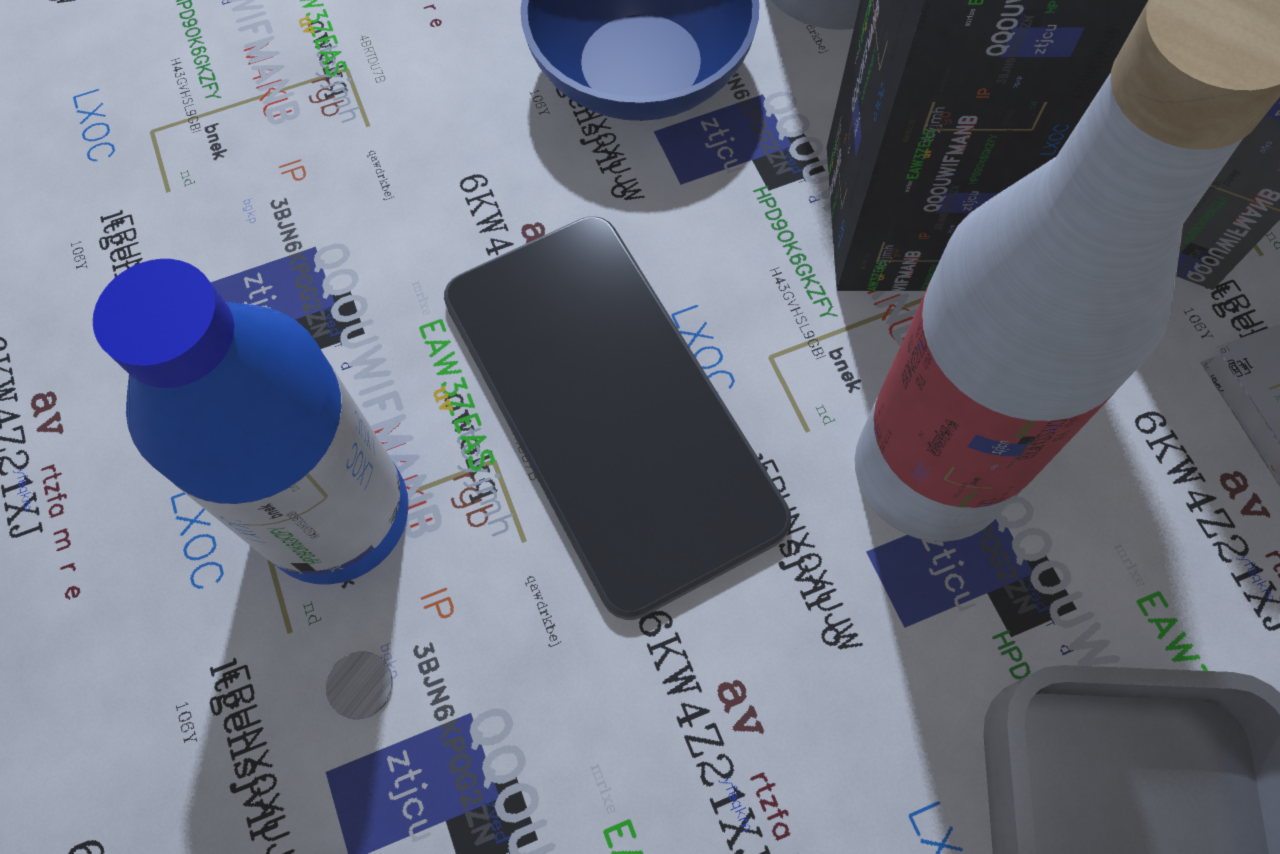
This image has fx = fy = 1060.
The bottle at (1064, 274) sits 24.8 cm from the camera.
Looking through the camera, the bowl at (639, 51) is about 48.6 cm away.
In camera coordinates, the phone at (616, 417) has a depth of 41.1 cm.
